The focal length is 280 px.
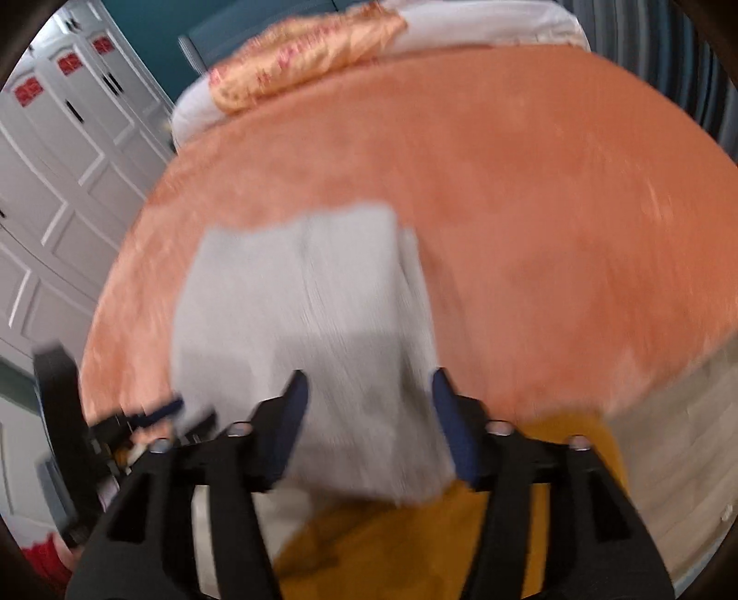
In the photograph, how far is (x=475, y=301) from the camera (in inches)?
8.94

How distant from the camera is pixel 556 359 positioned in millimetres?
184

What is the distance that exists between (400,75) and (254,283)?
65.0 centimetres

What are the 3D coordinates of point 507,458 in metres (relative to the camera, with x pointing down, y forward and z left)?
(0.043, 0.062, -0.037)

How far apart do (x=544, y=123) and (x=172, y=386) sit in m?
0.592

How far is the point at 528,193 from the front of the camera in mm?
262

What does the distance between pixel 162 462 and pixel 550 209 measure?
1.130 ft

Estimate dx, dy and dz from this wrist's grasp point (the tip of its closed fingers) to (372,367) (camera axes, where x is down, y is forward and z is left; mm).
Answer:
(3, 40, -1)

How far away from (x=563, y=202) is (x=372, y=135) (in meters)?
0.306

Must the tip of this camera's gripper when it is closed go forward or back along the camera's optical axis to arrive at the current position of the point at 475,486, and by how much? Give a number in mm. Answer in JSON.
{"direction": "back", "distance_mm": 66}

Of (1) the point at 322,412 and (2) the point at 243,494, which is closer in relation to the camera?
(2) the point at 243,494

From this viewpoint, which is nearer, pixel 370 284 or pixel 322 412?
pixel 322 412

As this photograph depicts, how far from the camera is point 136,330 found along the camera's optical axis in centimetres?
37.9

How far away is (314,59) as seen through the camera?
654 millimetres

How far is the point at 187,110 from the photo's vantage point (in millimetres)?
774

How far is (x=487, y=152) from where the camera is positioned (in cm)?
31.1

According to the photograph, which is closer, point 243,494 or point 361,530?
point 243,494

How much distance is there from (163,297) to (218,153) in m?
0.487

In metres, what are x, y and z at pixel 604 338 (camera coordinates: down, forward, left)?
(0.031, 0.175, -0.195)

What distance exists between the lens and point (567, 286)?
205mm

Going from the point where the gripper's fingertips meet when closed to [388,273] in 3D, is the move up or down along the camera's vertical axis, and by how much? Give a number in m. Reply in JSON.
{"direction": "up", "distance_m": 0.056}

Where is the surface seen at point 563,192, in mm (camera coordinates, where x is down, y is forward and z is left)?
(-124, 249, -220)

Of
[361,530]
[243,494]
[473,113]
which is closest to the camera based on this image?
[243,494]

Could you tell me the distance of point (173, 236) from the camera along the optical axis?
47.8 cm

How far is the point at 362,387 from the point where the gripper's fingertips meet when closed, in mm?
40

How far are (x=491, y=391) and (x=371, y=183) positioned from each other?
279 mm

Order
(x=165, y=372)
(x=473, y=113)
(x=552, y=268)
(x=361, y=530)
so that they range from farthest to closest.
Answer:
1. (x=473, y=113)
2. (x=165, y=372)
3. (x=552, y=268)
4. (x=361, y=530)
